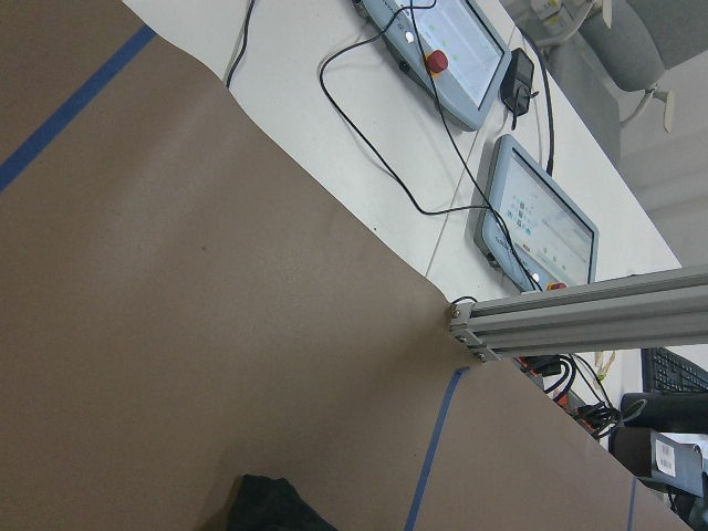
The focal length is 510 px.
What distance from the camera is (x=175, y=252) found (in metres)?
0.357

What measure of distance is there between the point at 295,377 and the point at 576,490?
1.407 ft

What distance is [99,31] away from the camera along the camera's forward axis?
35.1cm

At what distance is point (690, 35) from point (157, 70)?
224.1cm

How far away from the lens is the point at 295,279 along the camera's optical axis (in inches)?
16.44

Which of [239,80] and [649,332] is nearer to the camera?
[649,332]

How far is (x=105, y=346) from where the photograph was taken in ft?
1.043

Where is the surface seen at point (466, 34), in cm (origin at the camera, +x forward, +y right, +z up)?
(80.6, 17.5, 36.6)

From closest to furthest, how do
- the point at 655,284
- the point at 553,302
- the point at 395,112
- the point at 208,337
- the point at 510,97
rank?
the point at 208,337 < the point at 655,284 < the point at 553,302 < the point at 395,112 < the point at 510,97

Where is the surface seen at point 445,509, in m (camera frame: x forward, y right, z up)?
(0.474, 0.084, -0.222)

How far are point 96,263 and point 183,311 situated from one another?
0.063 metres

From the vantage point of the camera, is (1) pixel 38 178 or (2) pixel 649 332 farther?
(2) pixel 649 332

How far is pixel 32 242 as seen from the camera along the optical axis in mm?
303

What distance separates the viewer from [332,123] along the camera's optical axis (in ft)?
2.048

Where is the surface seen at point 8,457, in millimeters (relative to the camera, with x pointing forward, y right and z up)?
(276, -187, -102)

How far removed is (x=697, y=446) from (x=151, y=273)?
1.115 meters

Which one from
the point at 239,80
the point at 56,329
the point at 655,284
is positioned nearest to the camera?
the point at 56,329

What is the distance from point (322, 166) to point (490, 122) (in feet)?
1.276

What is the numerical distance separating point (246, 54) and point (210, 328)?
33.7 centimetres

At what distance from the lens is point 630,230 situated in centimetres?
114.6

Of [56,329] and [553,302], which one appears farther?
[553,302]

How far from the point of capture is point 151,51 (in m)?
0.373

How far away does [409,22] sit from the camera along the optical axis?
71.1cm
